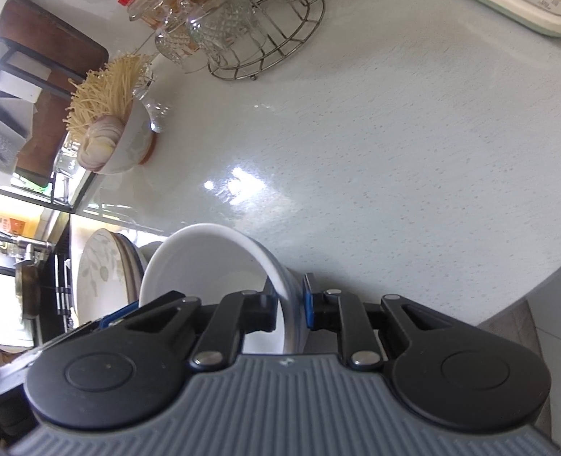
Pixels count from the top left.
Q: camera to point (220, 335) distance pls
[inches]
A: 2.6 inches
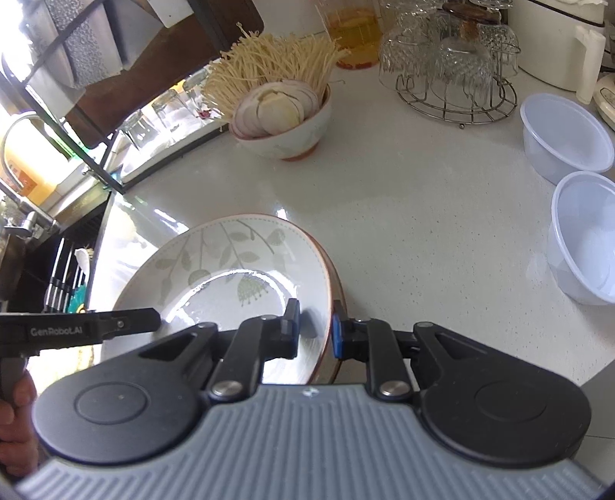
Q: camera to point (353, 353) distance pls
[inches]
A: 3.7 inches
